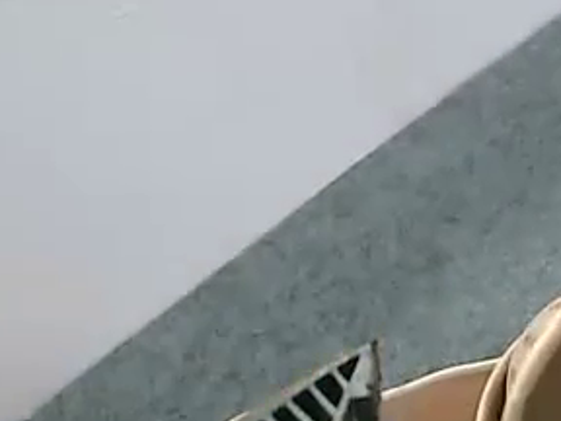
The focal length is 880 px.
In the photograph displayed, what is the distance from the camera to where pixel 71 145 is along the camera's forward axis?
475 millimetres

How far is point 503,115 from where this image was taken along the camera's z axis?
523 mm

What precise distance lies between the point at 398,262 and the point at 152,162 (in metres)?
0.15

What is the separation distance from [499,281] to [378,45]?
190 millimetres

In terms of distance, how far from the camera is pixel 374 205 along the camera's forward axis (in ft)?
1.62

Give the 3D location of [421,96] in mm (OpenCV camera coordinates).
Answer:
(96, -78, 599)

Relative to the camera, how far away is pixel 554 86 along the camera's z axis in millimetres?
533

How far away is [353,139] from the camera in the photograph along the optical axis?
22.93 inches

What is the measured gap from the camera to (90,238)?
1.656 ft

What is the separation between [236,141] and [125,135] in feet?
0.23

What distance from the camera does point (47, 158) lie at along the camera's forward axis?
0.47m

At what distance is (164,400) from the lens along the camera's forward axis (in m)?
0.44

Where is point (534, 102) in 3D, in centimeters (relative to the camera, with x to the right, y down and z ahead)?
(15.4, -6.6, 52.7)

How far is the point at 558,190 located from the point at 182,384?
22.7 centimetres

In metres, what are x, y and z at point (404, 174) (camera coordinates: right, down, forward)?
(0.071, -0.021, 0.506)

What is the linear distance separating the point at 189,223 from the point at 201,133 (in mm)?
57

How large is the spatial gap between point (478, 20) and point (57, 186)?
0.985 feet

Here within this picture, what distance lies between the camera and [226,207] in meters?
0.55
